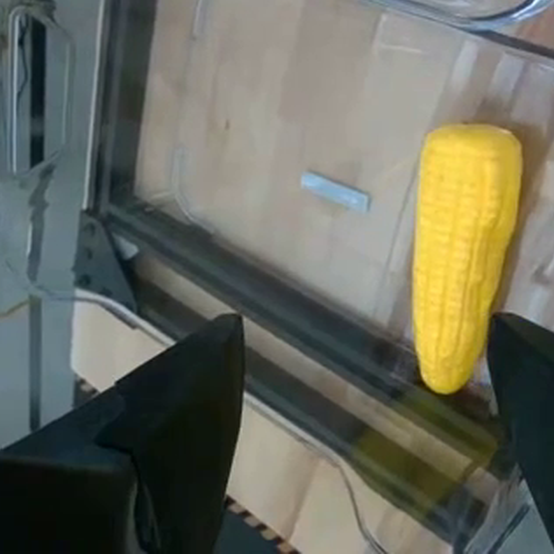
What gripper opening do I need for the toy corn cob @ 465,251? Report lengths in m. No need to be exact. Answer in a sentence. The span of the toy corn cob @ 465,251 from edge to edge is 0.04 meters.
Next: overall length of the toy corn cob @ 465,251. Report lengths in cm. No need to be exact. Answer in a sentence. At full length, the toy corn cob @ 465,251 measures close to 12 centimeters.
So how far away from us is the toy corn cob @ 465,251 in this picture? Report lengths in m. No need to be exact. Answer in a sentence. The toy corn cob @ 465,251 appears at a camera distance of 0.23 meters.
